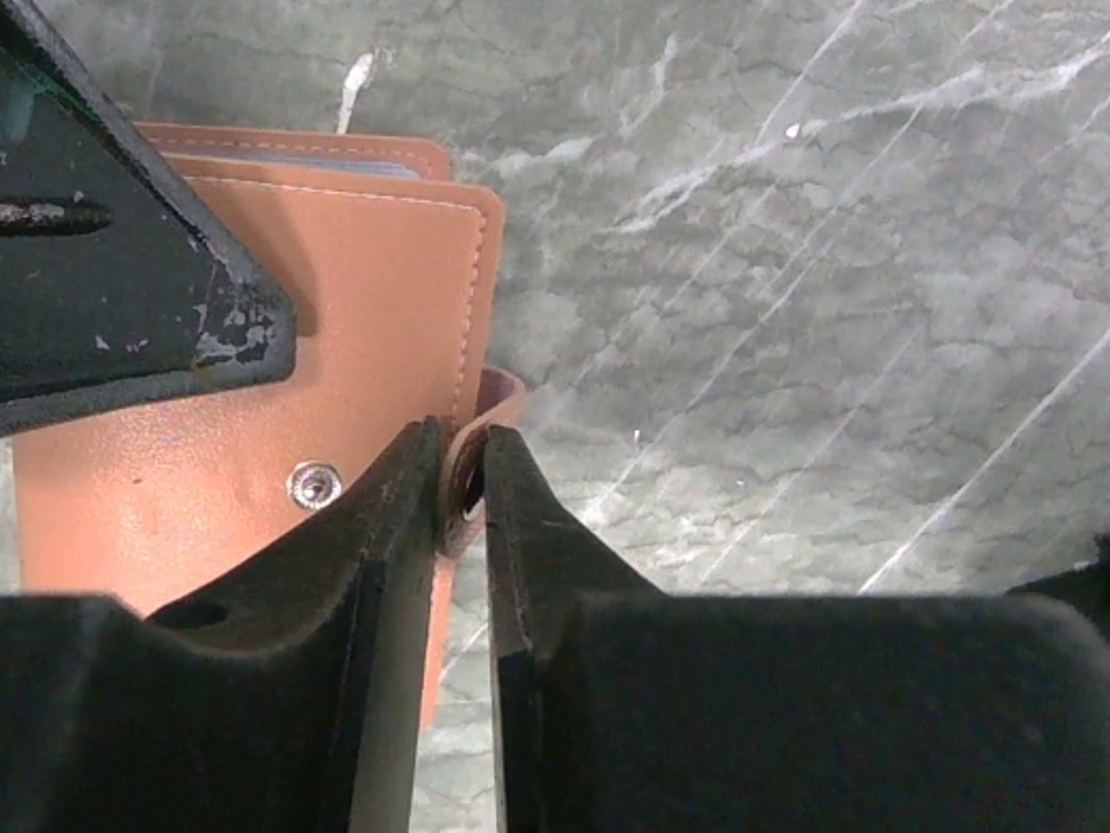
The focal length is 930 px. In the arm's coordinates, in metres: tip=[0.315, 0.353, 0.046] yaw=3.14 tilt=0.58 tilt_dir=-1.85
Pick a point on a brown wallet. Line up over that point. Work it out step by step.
Brown wallet: at (167, 486)
Where the gripper would land: (434, 369)
Error right in the image ≈ -0.047 m
Error up in the image ≈ -0.007 m
Image right, in the arm's axes = (cos(yaw), sin(yaw)) = (cos(3.14), sin(3.14)) = (-1.000, 0.002)
Image up, in the arm's axes = (-sin(yaw), cos(yaw)) = (-0.002, -1.000)
Move = error right × image right + error up × image up = -0.047 × (-1.000, 0.002) + (-0.007) × (-0.002, -1.000) = (0.047, 0.007) m
New position = tip + move = (0.315, 0.353) + (0.047, 0.007) = (0.362, 0.360) m
Length of the move = √(0.047² + 0.007²) = 0.048 m
Already lined up (within 0.02 m)? 0.048 ≥ 0.02, so no
